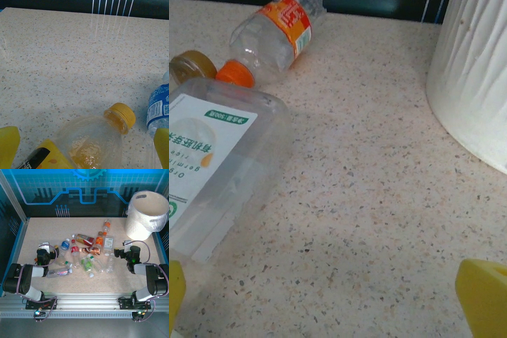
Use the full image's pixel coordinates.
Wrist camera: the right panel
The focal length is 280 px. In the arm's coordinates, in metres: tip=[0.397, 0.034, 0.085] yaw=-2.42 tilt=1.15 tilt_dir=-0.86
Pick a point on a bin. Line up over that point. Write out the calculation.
Bin: at (491, 77)
Spot straight below the gripper: (315, 321)
Gap right in the image ≈ 0.114 m
Gap up in the image ≈ 0.128 m
Image right, in the arm's axes = (cos(yaw), sin(yaw)) = (cos(-2.42), sin(-2.42)) = (-0.751, -0.661)
Image up, in the arm's axes = (-sin(yaw), cos(yaw)) = (0.661, -0.751)
Move = gap right * image right + gap up * image up = 0.114 * (-0.751, -0.661) + 0.128 * (0.661, -0.751) = (-0.001, -0.171) m
New position = tip + move = (0.397, 0.034) + (-0.001, -0.171) = (0.396, -0.137) m
Distance to move = sqrt((-0.001)^2 + (-0.171)^2) = 0.171 m
Lined up before moving (within 0.02 m)? 0.171 >= 0.02, so no
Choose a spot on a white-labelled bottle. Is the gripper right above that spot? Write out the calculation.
White-labelled bottle: at (194, 169)
Spot straight below the gripper: (315, 321)
Gap right in the image ≈ -0.066 m
Gap up in the image ≈ 0.062 m
Image right, in the arm's axes = (cos(yaw), sin(yaw)) = (cos(-2.42), sin(-2.42)) = (-0.751, -0.661)
Image up, in the arm's axes = (-sin(yaw), cos(yaw)) = (0.661, -0.751)
Move = gap right * image right + gap up * image up = -0.066 * (-0.751, -0.661) + 0.062 * (0.661, -0.751) = (0.091, -0.003) m
New position = tip + move = (0.397, 0.034) + (0.091, -0.003) = (0.488, 0.031) m
Distance to move = sqrt(0.091^2 + (-0.003)^2) = 0.091 m
Lined up (within 0.02 m)? 0.091 >= 0.02, so no
